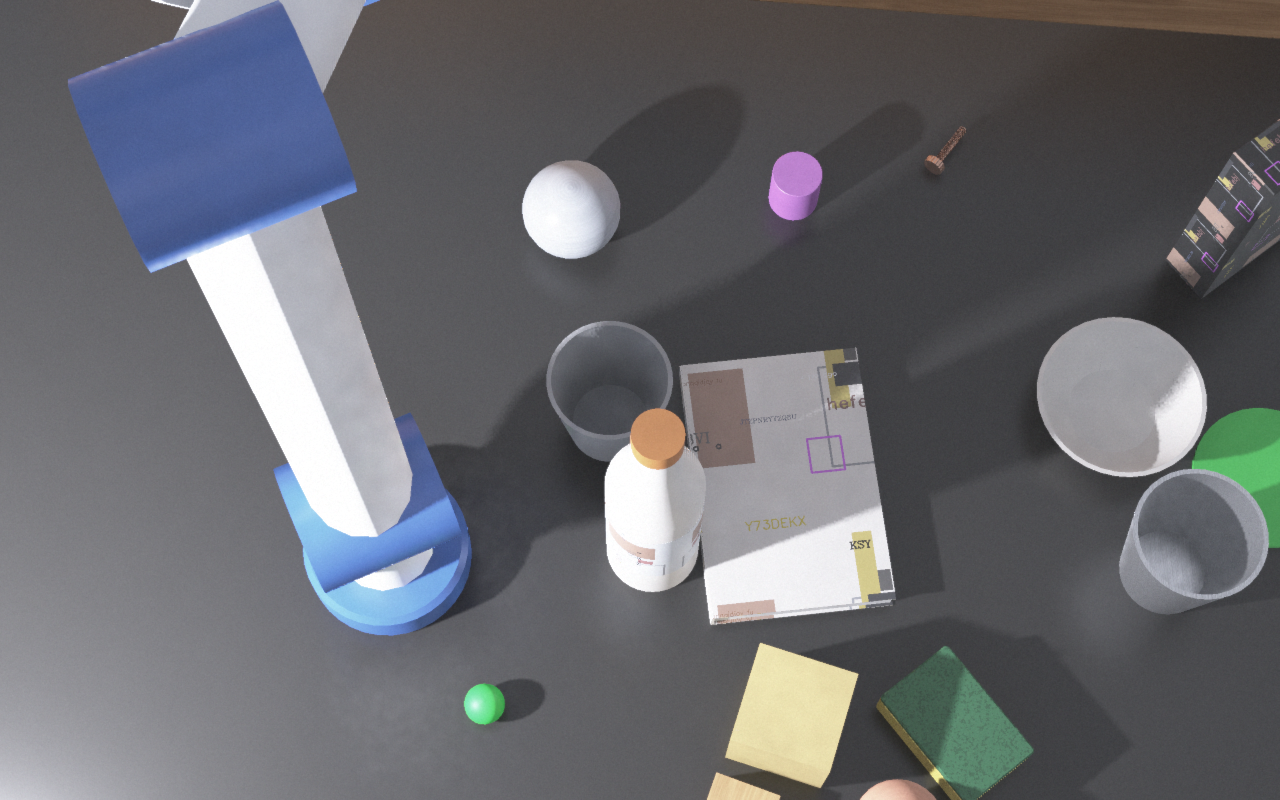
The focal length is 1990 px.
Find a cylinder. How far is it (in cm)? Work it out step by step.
Pixel: (795, 185)
Opposite edges: (789, 219), (801, 152)
Span in pixels = √((801 − 789)² + (219 − 152)²) = 68 px
Physical span ≈ 4.7 cm
Depth = focal length × physical span ÷ span in pixels = 1990 × 4.7 ÷ 68 = 137.5 cm
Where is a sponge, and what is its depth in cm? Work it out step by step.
Pixel: (954, 727)
Opposite edges: (910, 673), (998, 781)
Span in pixels = √((998 − 910)² + (781 − 673)²) = 139 px
Physical span ≈ 8.4 cm
Depth = focal length × physical span ÷ span in pixels = 1990 × 8.4 ÷ 139 = 120.3 cm
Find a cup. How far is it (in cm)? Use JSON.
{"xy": [607, 384], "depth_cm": 134.2}
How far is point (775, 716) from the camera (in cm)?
120.9
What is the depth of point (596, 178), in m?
1.333
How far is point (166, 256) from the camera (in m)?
0.773
